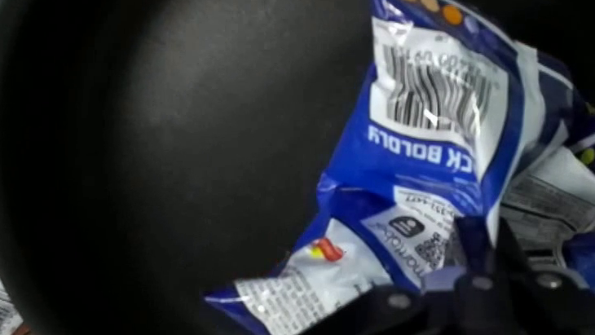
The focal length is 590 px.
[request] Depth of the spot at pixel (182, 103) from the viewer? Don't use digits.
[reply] two hundred eighty-three millimetres
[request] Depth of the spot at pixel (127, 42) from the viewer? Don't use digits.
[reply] two hundred seventy millimetres
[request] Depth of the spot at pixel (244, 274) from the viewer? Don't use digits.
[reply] three hundred nine millimetres
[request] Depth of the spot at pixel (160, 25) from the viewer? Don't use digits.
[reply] two hundred sixty-eight millimetres
